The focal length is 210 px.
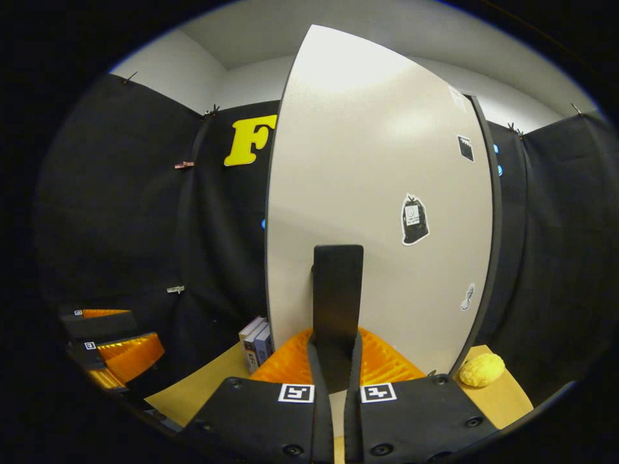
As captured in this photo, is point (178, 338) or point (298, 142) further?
point (178, 338)

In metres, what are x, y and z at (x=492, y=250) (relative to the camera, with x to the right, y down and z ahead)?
(0.278, 0.030, 0.225)

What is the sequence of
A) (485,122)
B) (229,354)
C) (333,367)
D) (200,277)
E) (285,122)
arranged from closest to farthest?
(333,367)
(285,122)
(485,122)
(229,354)
(200,277)

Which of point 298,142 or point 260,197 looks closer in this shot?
point 298,142

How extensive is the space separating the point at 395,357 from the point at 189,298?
1009 mm

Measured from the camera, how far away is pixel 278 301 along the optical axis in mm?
138

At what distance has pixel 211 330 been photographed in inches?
33.33

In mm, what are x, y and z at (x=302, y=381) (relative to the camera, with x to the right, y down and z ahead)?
(-6, 79, 73)

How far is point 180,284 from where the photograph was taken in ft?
2.608

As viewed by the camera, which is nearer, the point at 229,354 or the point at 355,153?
the point at 355,153

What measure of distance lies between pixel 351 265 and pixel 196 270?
0.928 m

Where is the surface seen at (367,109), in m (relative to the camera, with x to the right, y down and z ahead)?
(0.050, -0.130, 0.155)

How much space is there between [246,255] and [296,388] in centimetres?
79.3

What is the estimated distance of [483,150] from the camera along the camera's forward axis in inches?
8.54

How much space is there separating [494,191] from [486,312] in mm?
919

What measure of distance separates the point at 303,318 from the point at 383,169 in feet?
0.492

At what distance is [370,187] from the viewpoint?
156mm

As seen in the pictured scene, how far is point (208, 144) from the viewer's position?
874mm

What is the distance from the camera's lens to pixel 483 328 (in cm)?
67.6

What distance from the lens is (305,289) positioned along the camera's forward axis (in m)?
0.142

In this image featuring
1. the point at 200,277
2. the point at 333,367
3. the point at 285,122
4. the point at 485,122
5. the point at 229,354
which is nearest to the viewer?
the point at 333,367

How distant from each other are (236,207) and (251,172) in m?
0.176

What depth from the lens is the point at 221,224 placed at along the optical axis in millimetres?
834
